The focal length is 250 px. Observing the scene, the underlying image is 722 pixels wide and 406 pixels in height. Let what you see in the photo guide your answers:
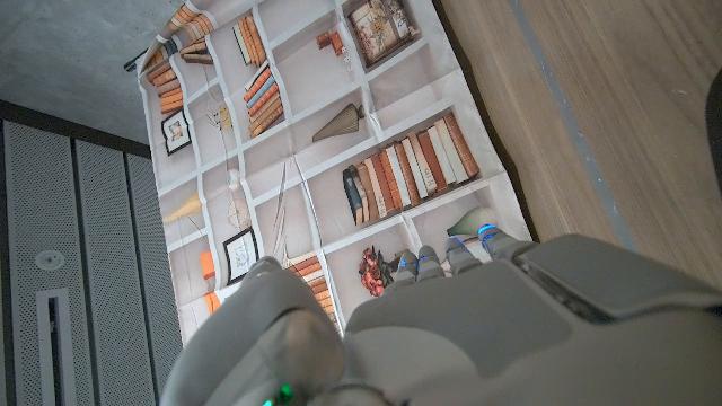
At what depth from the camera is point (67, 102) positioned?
1.06 m

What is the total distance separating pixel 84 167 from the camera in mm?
1137

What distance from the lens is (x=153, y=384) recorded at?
1085mm

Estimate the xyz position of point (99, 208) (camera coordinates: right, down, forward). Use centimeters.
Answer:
(-119.6, -3.1, 114.0)

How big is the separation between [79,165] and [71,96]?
0.882ft

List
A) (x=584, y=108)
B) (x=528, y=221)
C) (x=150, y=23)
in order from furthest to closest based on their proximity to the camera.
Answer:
(x=150, y=23) > (x=528, y=221) > (x=584, y=108)

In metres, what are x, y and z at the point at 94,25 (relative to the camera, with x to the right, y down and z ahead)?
(-0.900, -0.587, 0.841)

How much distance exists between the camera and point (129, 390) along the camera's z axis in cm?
101.2

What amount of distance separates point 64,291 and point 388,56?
1.40 m

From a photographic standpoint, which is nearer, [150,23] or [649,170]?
[649,170]

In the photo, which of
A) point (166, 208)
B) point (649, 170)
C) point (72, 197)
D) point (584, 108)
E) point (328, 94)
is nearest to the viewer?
point (649, 170)

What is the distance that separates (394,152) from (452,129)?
119 mm

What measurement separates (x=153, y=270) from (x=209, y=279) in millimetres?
885

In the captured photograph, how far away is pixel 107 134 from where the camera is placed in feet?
4.16

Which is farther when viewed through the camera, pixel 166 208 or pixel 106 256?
pixel 106 256

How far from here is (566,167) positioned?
0.28 m

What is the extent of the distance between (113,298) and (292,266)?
1071mm

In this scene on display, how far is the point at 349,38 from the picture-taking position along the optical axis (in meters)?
0.58

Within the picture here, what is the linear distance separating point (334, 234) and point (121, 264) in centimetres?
120.6

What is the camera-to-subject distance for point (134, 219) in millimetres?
1246

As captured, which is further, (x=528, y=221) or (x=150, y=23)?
(x=150, y=23)

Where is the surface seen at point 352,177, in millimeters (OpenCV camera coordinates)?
(-21, -76, 545)

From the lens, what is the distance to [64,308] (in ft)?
3.10
